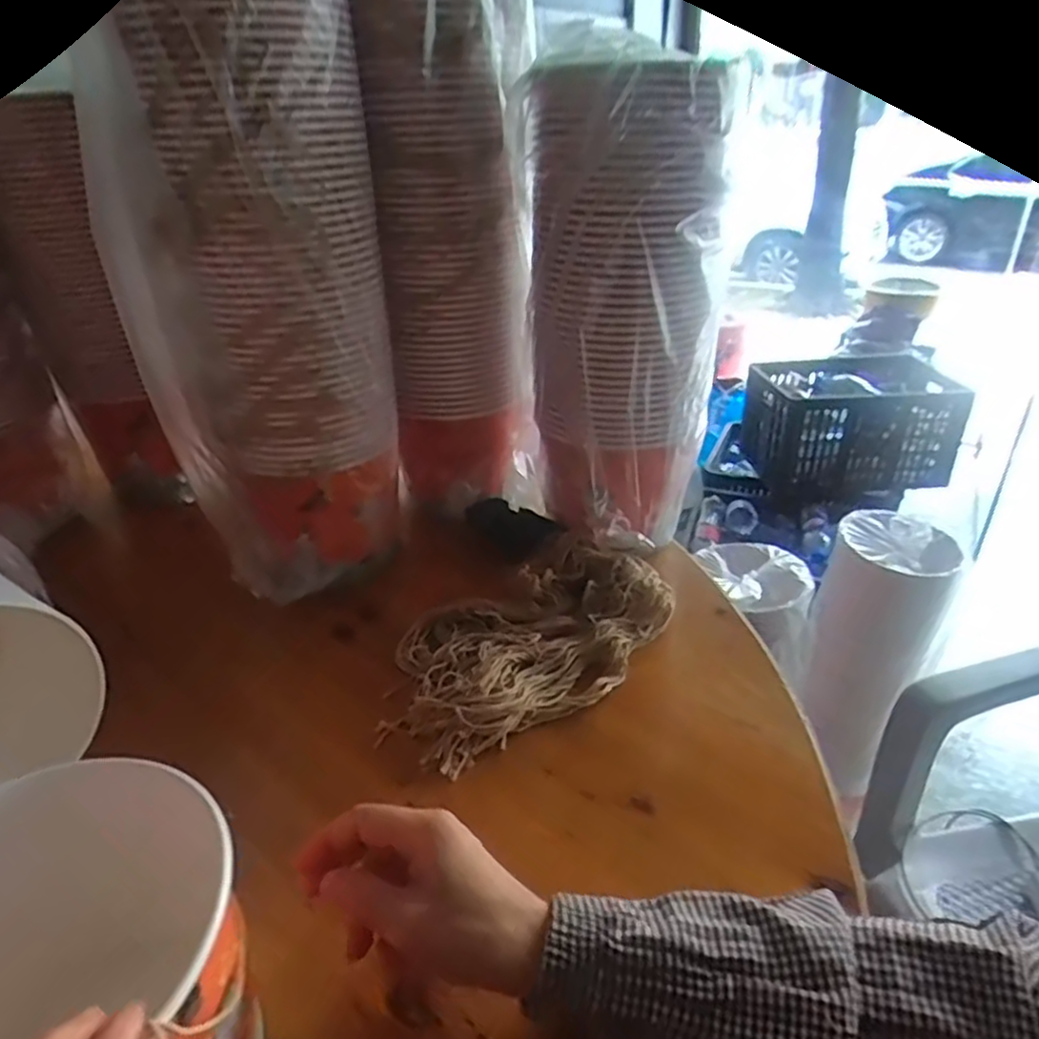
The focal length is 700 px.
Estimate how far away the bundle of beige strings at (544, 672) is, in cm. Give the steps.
Endpoints: (378, 736), (662, 578)
Real size ≈ 27.3 cm
Size in the image = √((662 − 378)² + (736 − 578)²) = 325 px
Depth = focal length × real size ÷ size in the image = 700 × 27.3 ÷ 325 = 58.8 cm
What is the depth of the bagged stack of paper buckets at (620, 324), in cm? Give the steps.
Endpoints: (651, 40), (648, 541)
Real size ≈ 44.4 cm
Size in the image = √((651 − 648)² + (541 − 40)²) = 501 px
Depth = focal length × real size ÷ size in the image = 700 × 44.4 ÷ 501 = 62.0 cm
